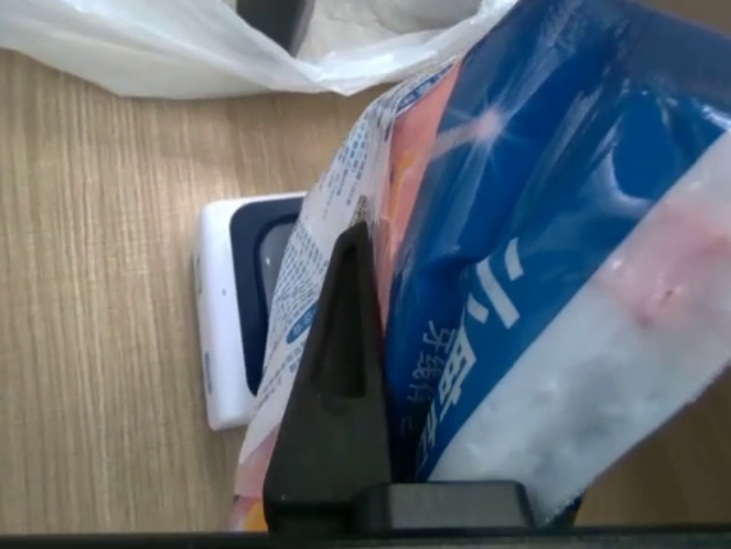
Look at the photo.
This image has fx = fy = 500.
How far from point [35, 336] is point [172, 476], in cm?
8.3 centimetres
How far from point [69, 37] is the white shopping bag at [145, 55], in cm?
3.7 centimetres
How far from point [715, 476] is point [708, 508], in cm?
2.0 centimetres
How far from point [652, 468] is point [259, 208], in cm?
26.8 centimetres
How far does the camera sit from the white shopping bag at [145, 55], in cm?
25.0 centimetres
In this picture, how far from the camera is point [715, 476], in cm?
30.9 centimetres
